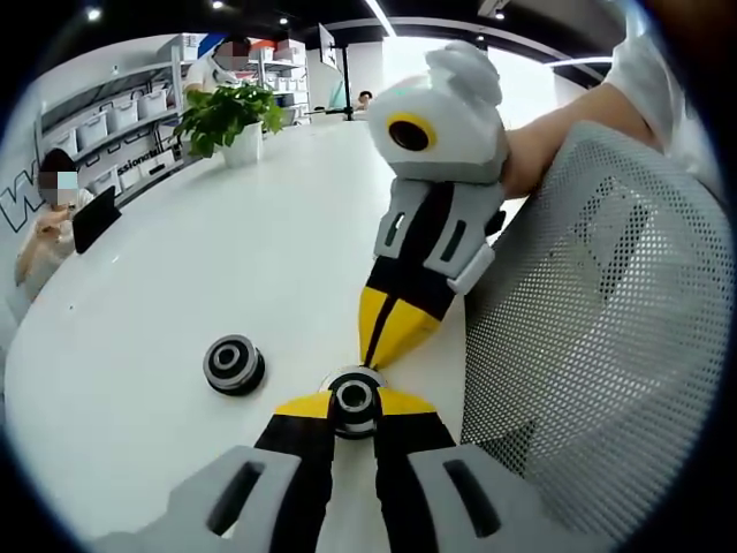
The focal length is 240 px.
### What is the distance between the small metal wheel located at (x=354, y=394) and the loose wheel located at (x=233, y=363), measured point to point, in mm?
79

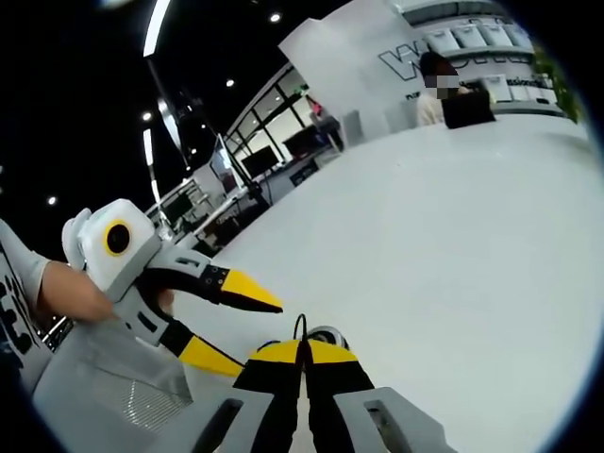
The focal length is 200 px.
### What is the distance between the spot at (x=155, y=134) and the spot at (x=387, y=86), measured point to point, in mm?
3225

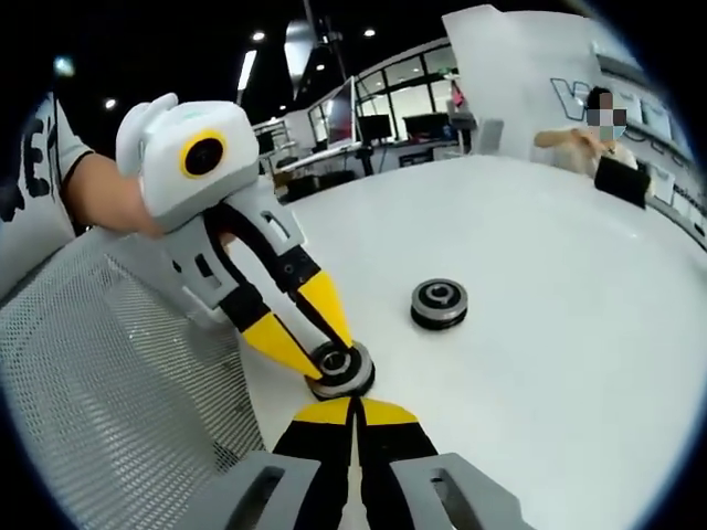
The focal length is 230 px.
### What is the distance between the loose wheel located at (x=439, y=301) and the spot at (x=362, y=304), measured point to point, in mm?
70

